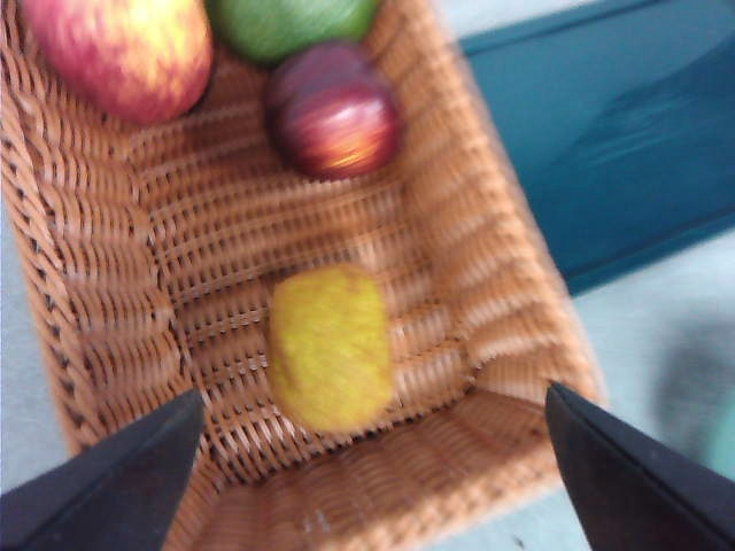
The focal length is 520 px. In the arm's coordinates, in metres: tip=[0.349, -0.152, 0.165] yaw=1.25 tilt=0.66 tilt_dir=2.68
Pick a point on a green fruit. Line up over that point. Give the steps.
Green fruit: pixel (288, 22)
Spot straight below the gripper: (356, 415)
Error right in the picture ≈ -0.033 m
Error up in the picture ≈ 0.175 m
Picture right, in the arm's axes = (cos(yaw), sin(yaw)) = (cos(1.25), sin(1.25)) = (0.315, 0.949)
Picture up, in the arm's axes = (-sin(yaw), cos(yaw)) = (-0.949, 0.315)
Move = error right × picture right + error up × picture up = -0.033 × (0.315, 0.949) + 0.175 × (-0.949, 0.315) = (-0.176, 0.024) m
Goal = tip + move = (0.349, -0.152) + (-0.176, 0.024) = (0.173, -0.128) m
Length of the move = √((-0.176)² + 0.024²) = 0.178 m
Lined up before moving (within 0.02 m)? 0.178 ≥ 0.02, so no
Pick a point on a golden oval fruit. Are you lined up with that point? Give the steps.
Golden oval fruit: pixel (331, 347)
Spot straight below the gripper: (356, 415)
Error right in the picture ≈ -0.011 m
Error up in the picture ≈ 0.026 m
Picture right, in the arm's axes = (cos(yaw), sin(yaw)) = (cos(1.25), sin(1.25)) = (0.315, 0.949)
Picture up, in the arm's axes = (-sin(yaw), cos(yaw)) = (-0.949, 0.315)
Move = error right × picture right + error up × picture up = -0.011 × (0.315, 0.949) + 0.026 × (-0.949, 0.315) = (-0.028, -0.002) m
Goal = tip + move = (0.349, -0.152) + (-0.028, -0.002) = (0.321, -0.154) m
Length of the move = √((-0.028)² + (-0.002)²) = 0.028 m
Lined up (within 0.02 m)? 0.028 ≥ 0.02, so no
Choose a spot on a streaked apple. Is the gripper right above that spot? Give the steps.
Streaked apple: pixel (114, 53)
Spot straight below the gripper: (356, 415)
Error right in the picture ≈ -0.100 m
Error up in the picture ≈ 0.142 m
Picture right, in the arm's axes = (cos(yaw), sin(yaw)) = (cos(1.25), sin(1.25)) = (0.315, 0.949)
Picture up, in the arm's axes = (-sin(yaw), cos(yaw)) = (-0.949, 0.315)
Move = error right × picture right + error up × picture up = -0.100 × (0.315, 0.949) + 0.142 × (-0.949, 0.315) = (-0.166, -0.050) m
Goal = tip + move = (0.349, -0.152) + (-0.166, -0.050) = (0.183, -0.202) m
Length of the move = √((-0.166)² + (-0.050)²) = 0.173 m
Lined up (within 0.02 m)? 0.173 ≥ 0.02, so no
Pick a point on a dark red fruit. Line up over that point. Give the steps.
Dark red fruit: pixel (333, 121)
Spot straight below the gripper: (356, 415)
Error right in the picture ≈ -0.011 m
Error up in the picture ≈ 0.123 m
Picture right, in the arm's axes = (cos(yaw), sin(yaw)) = (cos(1.25), sin(1.25)) = (0.315, 0.949)
Picture up, in the arm's axes = (-sin(yaw), cos(yaw)) = (-0.949, 0.315)
Move = error right × picture right + error up × picture up = -0.011 × (0.315, 0.949) + 0.123 × (-0.949, 0.315) = (-0.120, 0.028) m
Goal = tip + move = (0.349, -0.152) + (-0.120, 0.028) = (0.229, -0.124) m
Length of the move = √((-0.120)² + 0.028²) = 0.123 m
Lined up before moving (within 0.02 m)? 0.123 ≥ 0.02, so no
